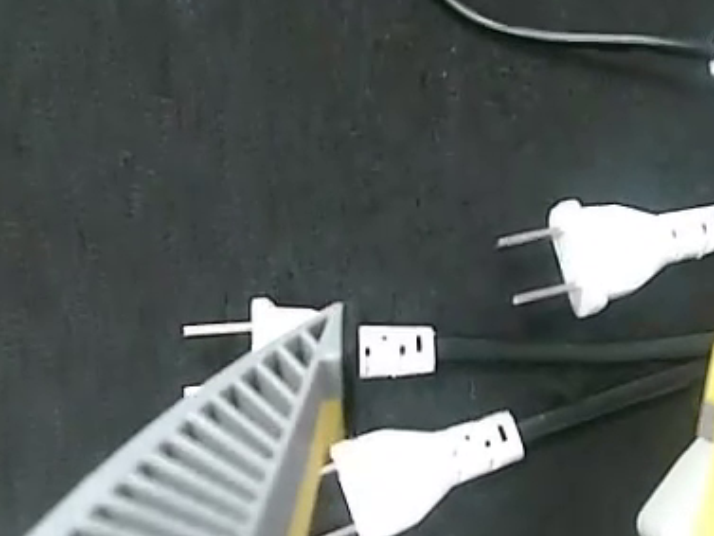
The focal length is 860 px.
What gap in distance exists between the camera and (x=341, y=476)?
0.171 m

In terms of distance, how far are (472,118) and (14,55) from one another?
4.31 inches

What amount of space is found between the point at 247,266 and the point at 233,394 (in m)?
0.087

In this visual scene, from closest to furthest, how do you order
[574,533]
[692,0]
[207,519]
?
[207,519] < [574,533] < [692,0]

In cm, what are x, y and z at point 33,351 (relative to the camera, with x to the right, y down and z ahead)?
(-6.9, 1.8, 19.1)

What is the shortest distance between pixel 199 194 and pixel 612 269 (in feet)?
0.303

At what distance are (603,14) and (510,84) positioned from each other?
2.9cm

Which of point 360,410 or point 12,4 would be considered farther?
point 12,4

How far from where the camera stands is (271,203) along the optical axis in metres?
0.195

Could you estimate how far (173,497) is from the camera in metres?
0.091

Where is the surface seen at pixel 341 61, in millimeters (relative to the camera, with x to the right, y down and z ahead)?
(-4, -49, 201)

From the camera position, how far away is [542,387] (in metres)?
0.183

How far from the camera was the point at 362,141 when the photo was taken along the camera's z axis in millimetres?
197

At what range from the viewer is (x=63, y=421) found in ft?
0.616

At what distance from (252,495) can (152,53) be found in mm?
140

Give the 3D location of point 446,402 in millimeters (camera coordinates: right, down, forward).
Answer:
(19, 28, 184)

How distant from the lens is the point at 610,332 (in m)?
0.185

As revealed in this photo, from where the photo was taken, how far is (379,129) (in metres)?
0.197

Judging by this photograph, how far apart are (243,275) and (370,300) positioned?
2.9cm

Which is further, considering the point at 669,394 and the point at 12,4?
the point at 12,4

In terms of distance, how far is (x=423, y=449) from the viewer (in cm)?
17.4

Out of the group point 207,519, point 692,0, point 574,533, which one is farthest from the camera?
point 692,0

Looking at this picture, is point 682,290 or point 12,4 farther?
point 12,4
